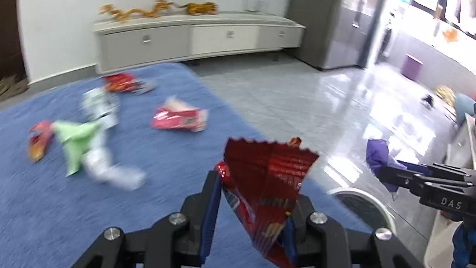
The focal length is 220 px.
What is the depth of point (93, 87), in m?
0.374
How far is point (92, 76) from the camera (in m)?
1.304
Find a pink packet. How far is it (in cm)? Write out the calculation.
Position in the image: (178, 120)
Edge pixels: (155, 111), (208, 116)
Apparent size = √((208 - 155)² + (116 - 111)²) = 53 px
Real size ≈ 8.2 cm
Depth = focal length × real size / apparent size = 220 × 8.2 / 53 = 34.0 cm
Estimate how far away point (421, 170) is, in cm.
19.6
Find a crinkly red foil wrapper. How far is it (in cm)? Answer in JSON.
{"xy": [269, 182], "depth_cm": 8.9}
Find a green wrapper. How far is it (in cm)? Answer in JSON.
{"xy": [74, 137], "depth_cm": 22.1}
